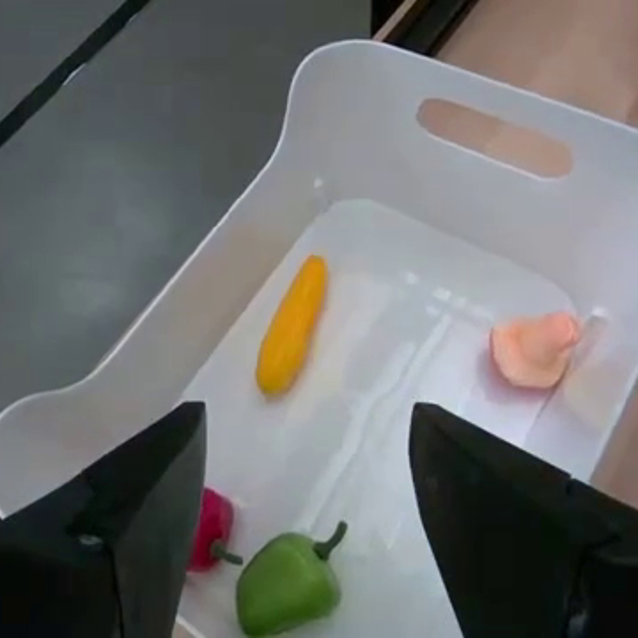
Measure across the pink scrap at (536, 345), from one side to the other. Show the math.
True size: about 2.7 cm
Edges: (536, 316), (536, 389)
Size in pixels = 389 - 316 = 73 px
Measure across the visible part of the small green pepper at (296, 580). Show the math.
True size: about 3.3 cm
Edges: (236, 592), (333, 573)
Size in pixels = sqrt((333 - 236)^2 + (592 - 573)^2) = 99 px
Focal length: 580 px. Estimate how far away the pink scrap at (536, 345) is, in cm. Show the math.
Depth = focal length * true size / size in pixels = 580 * 2.7 / 73 = 21.5 cm
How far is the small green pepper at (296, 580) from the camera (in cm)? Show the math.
Depth = focal length * true size / size in pixels = 580 * 3.3 / 99 = 19.3 cm
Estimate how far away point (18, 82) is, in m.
1.577
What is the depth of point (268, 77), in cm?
144.4
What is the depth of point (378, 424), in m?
0.226
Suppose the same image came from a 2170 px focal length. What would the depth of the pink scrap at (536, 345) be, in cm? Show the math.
Depth = focal length * true size / size in pixels = 2170 * 2.7 / 73 = 80.3 cm
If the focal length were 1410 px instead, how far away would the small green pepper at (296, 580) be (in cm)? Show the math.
Depth = focal length * true size / size in pixels = 1410 * 3.3 / 99 = 47.0 cm
